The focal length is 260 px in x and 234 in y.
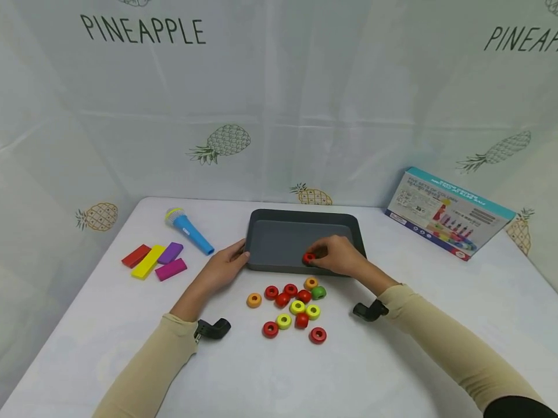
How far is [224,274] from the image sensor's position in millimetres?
492

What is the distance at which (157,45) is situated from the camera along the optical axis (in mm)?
413

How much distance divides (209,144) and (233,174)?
10.9cm

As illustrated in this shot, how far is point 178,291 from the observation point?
54.4 cm

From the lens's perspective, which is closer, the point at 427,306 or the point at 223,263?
the point at 427,306

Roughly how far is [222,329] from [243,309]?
0.194ft

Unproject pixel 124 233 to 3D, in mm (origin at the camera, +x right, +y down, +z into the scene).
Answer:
(-379, 68, 642)

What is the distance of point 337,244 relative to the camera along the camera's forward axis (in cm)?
52.2

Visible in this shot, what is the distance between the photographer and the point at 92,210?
64.3 centimetres

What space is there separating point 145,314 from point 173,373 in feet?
0.482

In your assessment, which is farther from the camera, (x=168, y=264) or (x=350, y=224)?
(x=350, y=224)

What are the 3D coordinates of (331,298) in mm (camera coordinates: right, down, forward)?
(106, 200, 536)

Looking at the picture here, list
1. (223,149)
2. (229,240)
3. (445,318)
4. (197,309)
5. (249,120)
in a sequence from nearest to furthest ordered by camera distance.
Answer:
(445,318) → (197,309) → (249,120) → (223,149) → (229,240)

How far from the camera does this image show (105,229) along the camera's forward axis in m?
0.691

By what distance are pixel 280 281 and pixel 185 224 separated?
280mm

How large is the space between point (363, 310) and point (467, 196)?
341mm

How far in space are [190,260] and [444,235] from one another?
59.5cm

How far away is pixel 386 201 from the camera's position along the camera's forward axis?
2.415ft

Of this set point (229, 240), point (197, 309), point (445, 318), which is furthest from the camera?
point (229, 240)

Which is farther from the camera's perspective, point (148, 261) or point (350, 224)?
point (350, 224)

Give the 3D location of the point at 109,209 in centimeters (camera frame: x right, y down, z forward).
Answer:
(-45.3, 0.2, 69.8)

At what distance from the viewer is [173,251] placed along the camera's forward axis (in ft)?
1.966

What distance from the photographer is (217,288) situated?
488 mm
